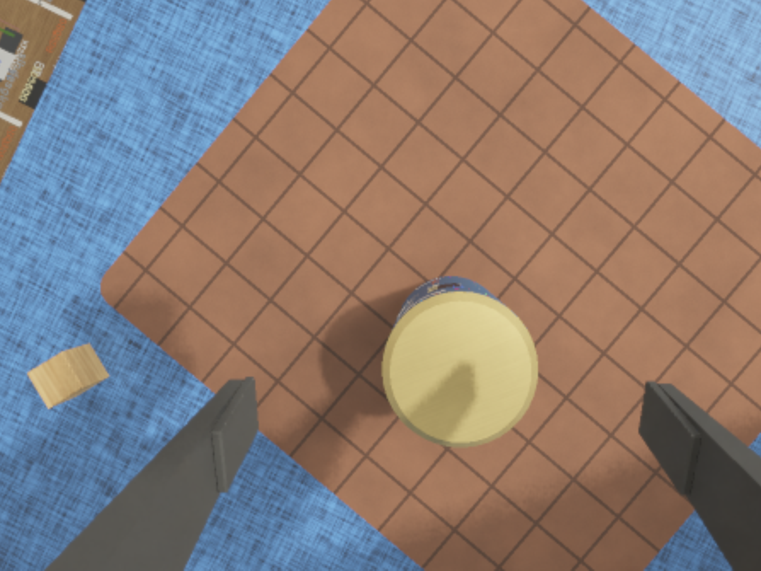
Input: aim check on the can located at column 458, row 363, tolerance 2.1 centimetres
Output: no
Input: What distance is the cube located at column 67, row 375 from the robot's fingertips? No need to be exact. Say it as you would aloud.
Output: thirty centimetres
Input: Where do I need to move, side to side and up and down, to be pointing at the spot at column 727, row 48? No need to be exact. Say it as you would aloud.
Output: right twenty centimetres, up twelve centimetres
Input: How far off is the spot at column 87, row 370 from the hand's fingertips? No need to be exact. Say it as you would aloud.
Output: thirty centimetres
Input: The spot at column 152, row 363 sideways from the fingers: how far? No need to be exact. Say it as you would aloud.
Output: left twenty centimetres
Input: Compute the distance along the gripper's forward axis from the finger tips to the can located at column 458, row 363. No need to be exact. Say it as you would aloud.
Output: nine centimetres
Input: Would the hand remain short of the spot at column 727, row 48 following a 10 centimetres forward move along its axis?
Output: yes
